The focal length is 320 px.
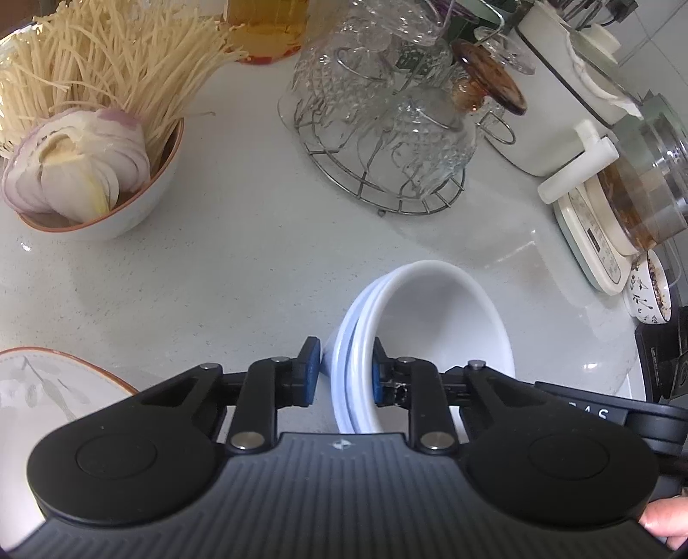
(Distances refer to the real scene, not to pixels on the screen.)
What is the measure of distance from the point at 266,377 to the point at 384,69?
0.176 m

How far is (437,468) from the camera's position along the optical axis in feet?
0.168

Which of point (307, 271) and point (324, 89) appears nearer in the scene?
point (324, 89)

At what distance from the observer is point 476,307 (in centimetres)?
18.1

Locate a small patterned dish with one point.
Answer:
(649, 293)

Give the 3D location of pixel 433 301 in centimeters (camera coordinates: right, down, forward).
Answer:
(5.4, 1.9, 18.9)

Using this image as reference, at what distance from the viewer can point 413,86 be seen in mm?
166

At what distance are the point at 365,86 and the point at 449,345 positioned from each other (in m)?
0.170

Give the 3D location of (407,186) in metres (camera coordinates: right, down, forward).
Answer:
(0.054, -0.070, 0.262)

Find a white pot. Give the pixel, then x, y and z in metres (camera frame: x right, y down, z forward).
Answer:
(559,85), at (0.220, -0.187, 0.232)

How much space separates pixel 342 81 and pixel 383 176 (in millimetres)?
97

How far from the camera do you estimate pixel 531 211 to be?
329 millimetres

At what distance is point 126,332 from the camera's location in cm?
16.2

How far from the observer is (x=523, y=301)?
274 mm

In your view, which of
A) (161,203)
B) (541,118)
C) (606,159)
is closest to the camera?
(161,203)

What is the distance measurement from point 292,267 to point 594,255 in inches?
13.45

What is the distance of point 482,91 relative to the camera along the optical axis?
0.491ft

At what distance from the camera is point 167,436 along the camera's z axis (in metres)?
0.055
